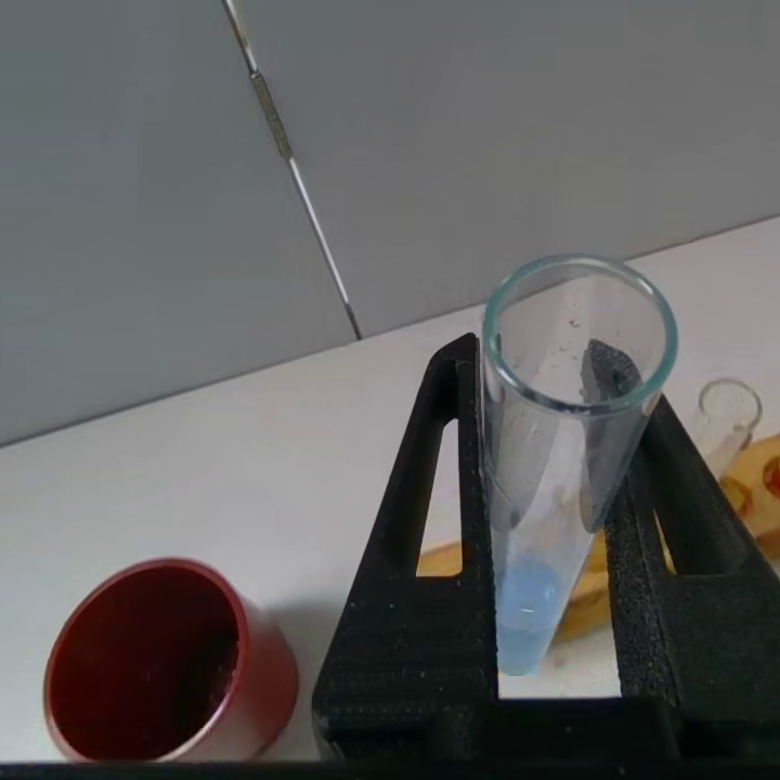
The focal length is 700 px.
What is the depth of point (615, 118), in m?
0.378
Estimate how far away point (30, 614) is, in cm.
38.6
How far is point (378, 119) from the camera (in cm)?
33.4
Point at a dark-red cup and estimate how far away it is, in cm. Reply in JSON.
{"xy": [169, 684], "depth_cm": 34.2}
